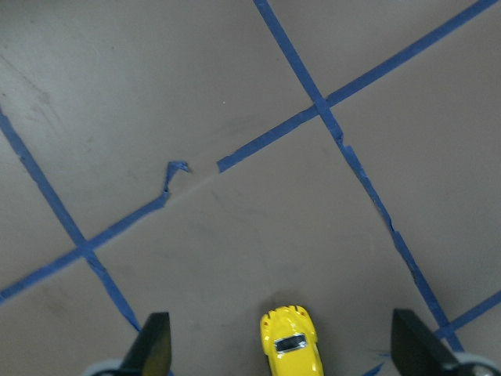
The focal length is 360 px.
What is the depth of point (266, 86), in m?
0.314
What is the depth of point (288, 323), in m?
0.305
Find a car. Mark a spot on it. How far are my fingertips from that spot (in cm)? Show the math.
Where the fingertips would meet: pixel (279, 321), depth ≈ 16.0 cm
Car: pixel (290, 338), depth ≈ 29.9 cm
Ahead = object depth - fingertip depth = 29.9 - 16.0 = 13.9 cm
Right of the fingertips ≈ 1.8 cm
Down from the fingertips ≈ 6.6 cm
Total distance = sqrt(ahead^2 + right^2 + down^2) = sqrt(13.9^2 + 1.8^2 + 6.6^2) = 15.5 cm
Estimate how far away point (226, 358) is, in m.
0.329
